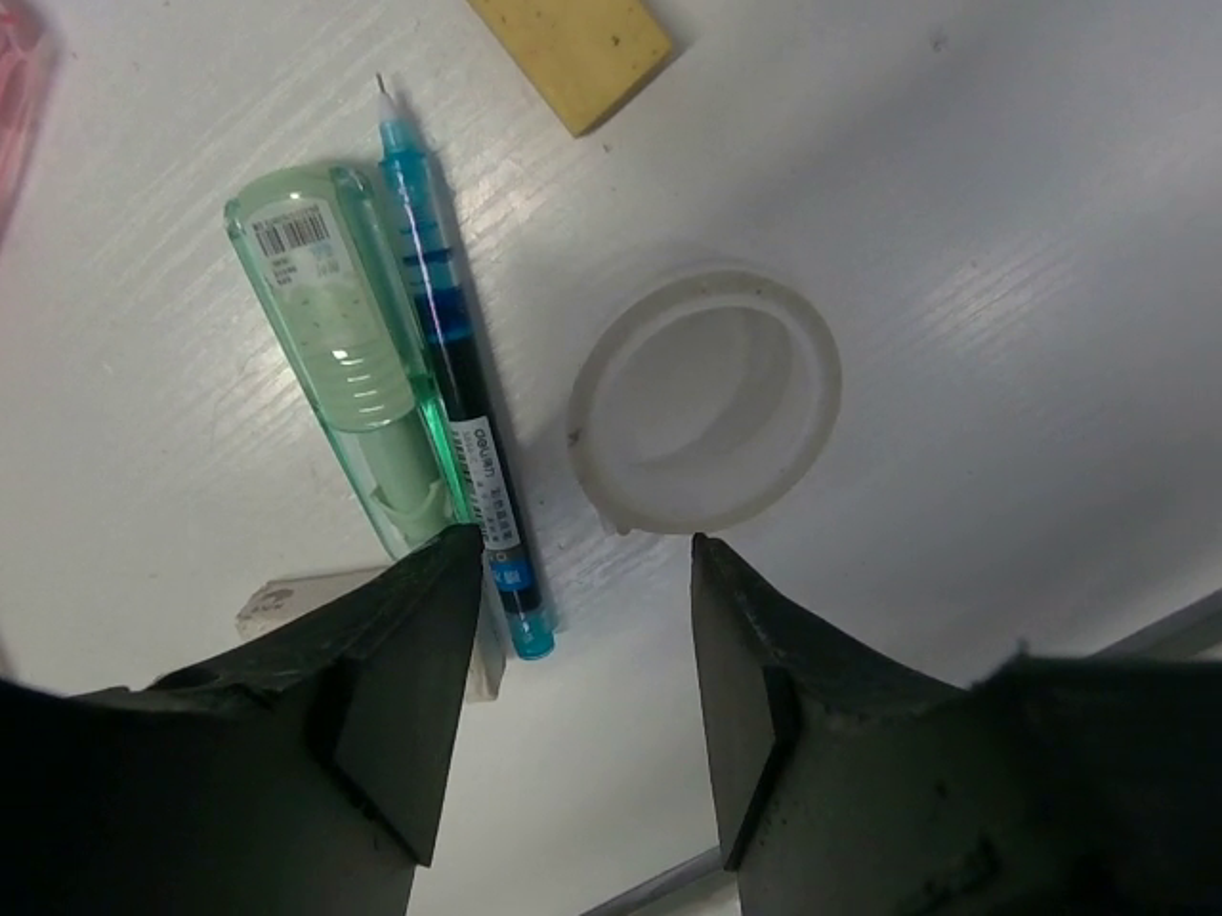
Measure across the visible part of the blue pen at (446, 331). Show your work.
True size ≈ 12.0 cm
Edges: (385, 87), (529, 657)
Apparent size = √((529 - 385)² + (657 - 87)²) = 588 px
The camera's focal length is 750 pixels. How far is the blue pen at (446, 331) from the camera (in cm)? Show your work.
Depth = focal length · true size / apparent size = 750 · 12.0 / 588 = 15.3 cm
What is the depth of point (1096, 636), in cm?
17.2
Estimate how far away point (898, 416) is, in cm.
15.4
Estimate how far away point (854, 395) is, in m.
0.15
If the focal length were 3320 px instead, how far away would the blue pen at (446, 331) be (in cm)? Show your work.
Depth = focal length · true size / apparent size = 3320 · 12.0 / 588 = 67.8 cm
